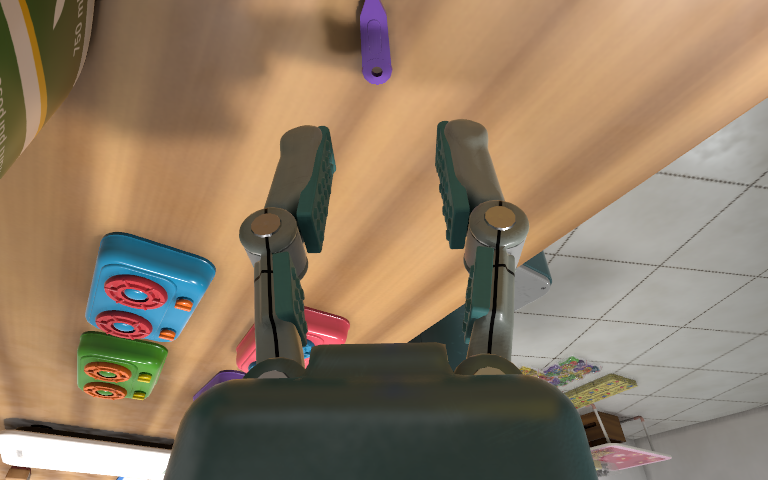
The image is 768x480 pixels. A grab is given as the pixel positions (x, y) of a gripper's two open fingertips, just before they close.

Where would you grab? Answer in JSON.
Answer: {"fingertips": [[74, 269], [212, 308]]}

